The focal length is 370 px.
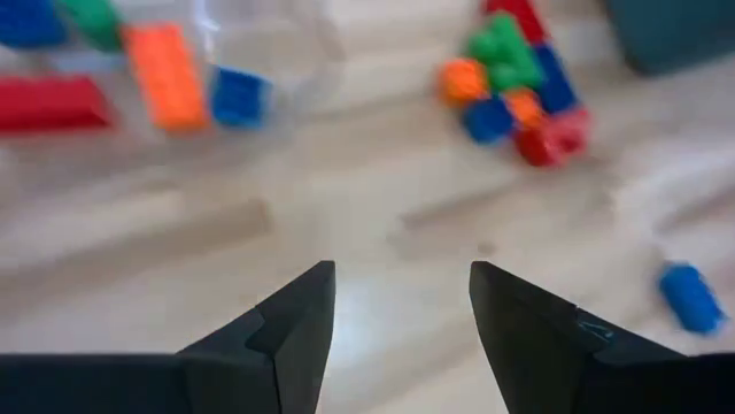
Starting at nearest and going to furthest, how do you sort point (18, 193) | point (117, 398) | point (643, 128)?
1. point (117, 398)
2. point (18, 193)
3. point (643, 128)

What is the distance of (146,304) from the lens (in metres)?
0.236

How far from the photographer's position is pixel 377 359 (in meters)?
0.276

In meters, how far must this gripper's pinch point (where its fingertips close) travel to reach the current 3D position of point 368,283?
0.176

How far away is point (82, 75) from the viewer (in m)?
0.217

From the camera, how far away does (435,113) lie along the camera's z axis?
0.316 metres

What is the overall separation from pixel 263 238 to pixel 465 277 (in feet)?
0.538

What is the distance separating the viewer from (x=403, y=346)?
284 mm

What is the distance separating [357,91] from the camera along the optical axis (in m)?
0.297

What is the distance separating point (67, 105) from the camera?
20.5 cm

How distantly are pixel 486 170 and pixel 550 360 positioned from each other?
274 millimetres

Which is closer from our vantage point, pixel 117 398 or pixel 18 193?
pixel 117 398

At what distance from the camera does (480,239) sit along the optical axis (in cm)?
31.5

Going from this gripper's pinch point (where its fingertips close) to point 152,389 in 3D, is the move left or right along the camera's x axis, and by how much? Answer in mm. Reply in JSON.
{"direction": "left", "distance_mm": 31}

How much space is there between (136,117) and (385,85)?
0.183 metres

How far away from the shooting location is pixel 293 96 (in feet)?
0.918

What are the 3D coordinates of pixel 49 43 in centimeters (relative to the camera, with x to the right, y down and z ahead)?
(-19.8, -10.3, 22.7)

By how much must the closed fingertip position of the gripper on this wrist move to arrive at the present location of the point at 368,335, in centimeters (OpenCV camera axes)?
(-1.2, 7.4, 16.7)

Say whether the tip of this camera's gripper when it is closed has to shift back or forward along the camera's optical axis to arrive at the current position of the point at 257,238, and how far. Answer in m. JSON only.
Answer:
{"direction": "forward", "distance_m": 0.151}

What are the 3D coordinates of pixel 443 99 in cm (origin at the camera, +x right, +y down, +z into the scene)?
(6.2, -9.5, 31.7)

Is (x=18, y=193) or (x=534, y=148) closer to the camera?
(x=18, y=193)

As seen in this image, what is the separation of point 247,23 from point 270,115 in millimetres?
72

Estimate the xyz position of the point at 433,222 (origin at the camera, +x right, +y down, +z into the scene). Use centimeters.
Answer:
(5.1, 1.0, 30.3)

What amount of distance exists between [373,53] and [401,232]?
148mm

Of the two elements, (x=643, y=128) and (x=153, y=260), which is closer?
(x=153, y=260)

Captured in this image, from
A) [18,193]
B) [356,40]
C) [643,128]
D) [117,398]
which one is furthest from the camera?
[643,128]

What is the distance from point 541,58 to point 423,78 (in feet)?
0.362
